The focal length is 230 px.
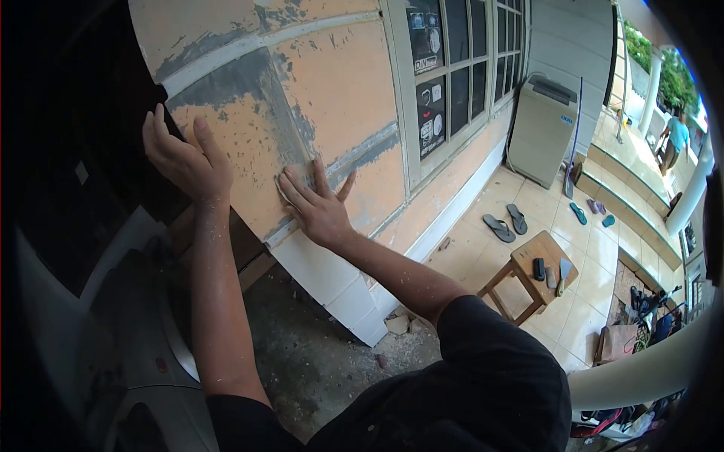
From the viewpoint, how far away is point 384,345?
141.0cm

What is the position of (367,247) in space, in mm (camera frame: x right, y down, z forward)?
(-3, 38, 422)

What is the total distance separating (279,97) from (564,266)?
118.8cm

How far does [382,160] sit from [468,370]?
56.5 cm

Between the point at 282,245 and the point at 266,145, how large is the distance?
21.0cm

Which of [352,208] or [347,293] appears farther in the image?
[347,293]

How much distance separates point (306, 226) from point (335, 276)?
286 millimetres

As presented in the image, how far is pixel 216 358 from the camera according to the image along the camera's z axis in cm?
21.6

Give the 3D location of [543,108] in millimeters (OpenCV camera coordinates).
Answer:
(1376, -935, 1256)

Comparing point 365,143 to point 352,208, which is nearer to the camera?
point 365,143

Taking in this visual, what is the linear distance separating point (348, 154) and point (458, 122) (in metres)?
0.63

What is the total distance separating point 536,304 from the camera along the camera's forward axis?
776 millimetres

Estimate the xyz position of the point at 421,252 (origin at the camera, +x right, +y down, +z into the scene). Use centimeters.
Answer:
(29.5, 15.0, 130.4)

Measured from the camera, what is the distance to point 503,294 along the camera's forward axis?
111.1 centimetres

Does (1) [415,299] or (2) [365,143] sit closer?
(1) [415,299]

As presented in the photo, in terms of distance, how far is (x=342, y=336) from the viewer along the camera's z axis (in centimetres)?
147.4

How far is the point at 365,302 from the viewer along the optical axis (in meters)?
0.90

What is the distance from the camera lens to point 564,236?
1.38 metres

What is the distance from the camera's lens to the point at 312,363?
1358mm

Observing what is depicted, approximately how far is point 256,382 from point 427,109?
870 millimetres

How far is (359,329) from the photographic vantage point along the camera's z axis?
1.02 m

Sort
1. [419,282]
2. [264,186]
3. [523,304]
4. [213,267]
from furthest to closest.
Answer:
[523,304], [419,282], [264,186], [213,267]

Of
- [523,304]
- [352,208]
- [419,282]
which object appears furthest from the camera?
[523,304]
